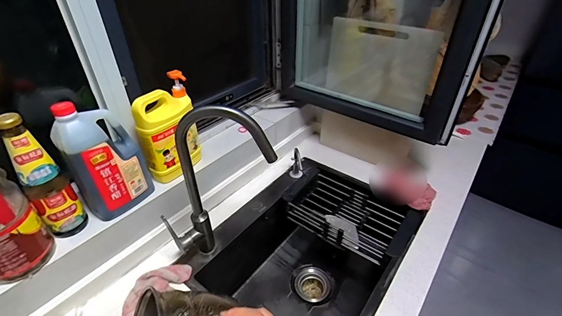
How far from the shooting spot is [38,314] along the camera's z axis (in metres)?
0.591

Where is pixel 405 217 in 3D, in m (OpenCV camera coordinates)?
(0.353, 0.167, 0.851)

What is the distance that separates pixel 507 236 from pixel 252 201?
1370 millimetres

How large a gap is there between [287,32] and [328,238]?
0.679m

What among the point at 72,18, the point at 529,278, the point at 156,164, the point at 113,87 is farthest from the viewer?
the point at 529,278

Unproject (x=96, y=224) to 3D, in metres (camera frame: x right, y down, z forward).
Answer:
(-0.413, 0.148, 0.672)

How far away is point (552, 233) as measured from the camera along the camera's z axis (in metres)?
1.471

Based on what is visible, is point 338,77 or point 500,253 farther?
point 500,253

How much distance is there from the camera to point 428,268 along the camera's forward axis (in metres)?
0.726

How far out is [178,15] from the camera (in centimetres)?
106.1

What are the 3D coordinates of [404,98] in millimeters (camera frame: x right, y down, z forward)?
(487, -233, 1187)

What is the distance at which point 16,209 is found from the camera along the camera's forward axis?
1.724 ft

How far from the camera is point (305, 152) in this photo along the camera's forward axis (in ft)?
3.485

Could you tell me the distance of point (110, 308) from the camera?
2.100 ft

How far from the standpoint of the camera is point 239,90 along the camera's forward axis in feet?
3.818

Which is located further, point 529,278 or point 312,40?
point 529,278

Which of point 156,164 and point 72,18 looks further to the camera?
point 156,164

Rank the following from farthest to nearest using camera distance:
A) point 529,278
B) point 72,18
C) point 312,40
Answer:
point 529,278 → point 312,40 → point 72,18

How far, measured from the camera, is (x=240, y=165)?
0.968 m

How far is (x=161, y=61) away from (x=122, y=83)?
1.594ft

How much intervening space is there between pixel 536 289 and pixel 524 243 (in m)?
0.211

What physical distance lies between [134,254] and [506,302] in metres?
1.525

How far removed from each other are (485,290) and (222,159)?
4.347 ft
